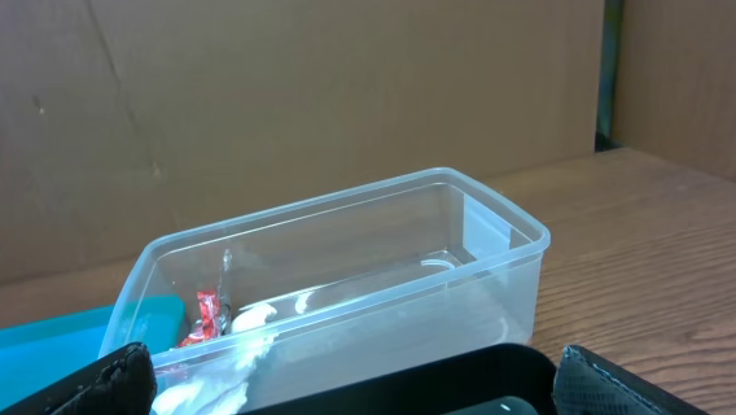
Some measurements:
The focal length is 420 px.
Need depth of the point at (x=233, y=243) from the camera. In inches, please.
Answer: About 16.5 in
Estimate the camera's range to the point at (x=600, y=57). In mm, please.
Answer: About 635 mm
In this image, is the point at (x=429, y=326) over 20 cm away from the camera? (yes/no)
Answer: Yes
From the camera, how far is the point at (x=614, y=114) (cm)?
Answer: About 69.0 cm
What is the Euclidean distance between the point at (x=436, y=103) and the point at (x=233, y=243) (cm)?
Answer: About 35.0 cm
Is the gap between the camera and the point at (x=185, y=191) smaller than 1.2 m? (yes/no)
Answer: Yes
